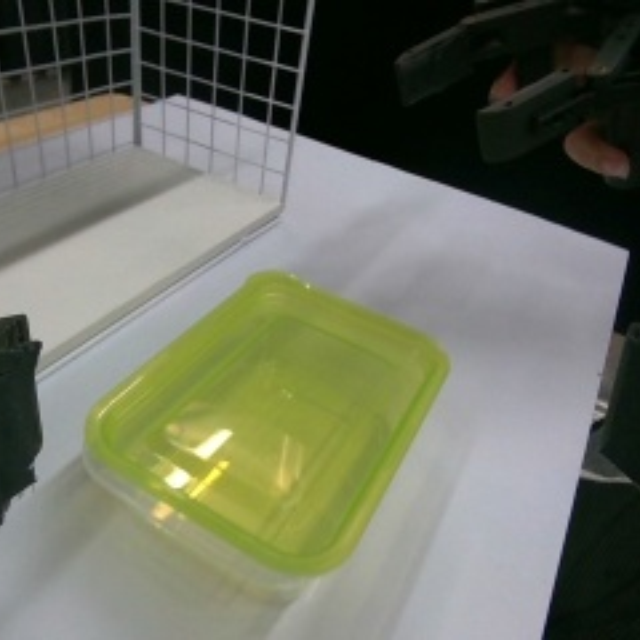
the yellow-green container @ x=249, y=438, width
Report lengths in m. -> 0.114 metres
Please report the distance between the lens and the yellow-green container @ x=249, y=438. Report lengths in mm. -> 286 millimetres
